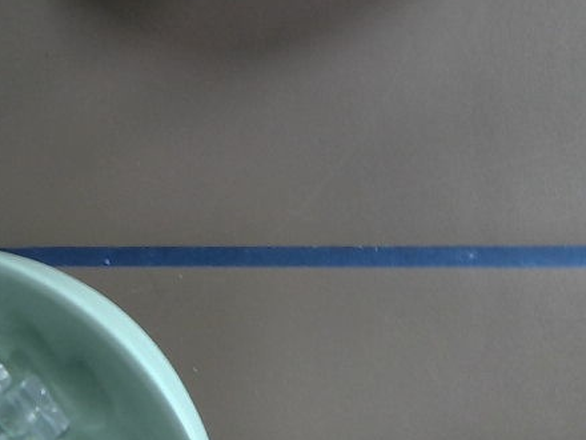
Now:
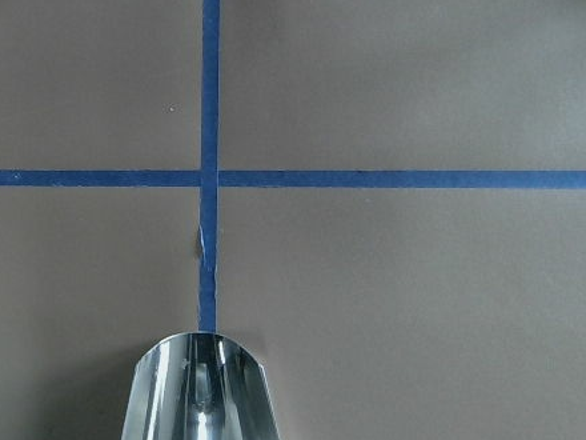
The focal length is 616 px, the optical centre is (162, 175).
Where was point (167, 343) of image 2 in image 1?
out of view
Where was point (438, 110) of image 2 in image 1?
out of view
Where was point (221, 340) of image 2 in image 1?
out of view
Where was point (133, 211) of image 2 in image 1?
out of view
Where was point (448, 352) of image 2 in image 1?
out of view
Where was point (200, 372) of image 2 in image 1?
out of view
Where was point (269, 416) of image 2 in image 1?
out of view
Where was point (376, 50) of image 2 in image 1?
out of view
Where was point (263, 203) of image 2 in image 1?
out of view
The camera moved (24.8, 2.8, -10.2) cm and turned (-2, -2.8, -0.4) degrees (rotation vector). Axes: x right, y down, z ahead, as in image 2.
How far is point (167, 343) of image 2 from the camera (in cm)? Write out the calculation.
Match in image 1: out of view, so can't triangulate
Estimated depth ~ 35.3 cm
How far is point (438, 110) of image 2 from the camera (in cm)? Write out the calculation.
Match in image 1: out of view, so can't triangulate
Estimated depth ~ 35.3 cm
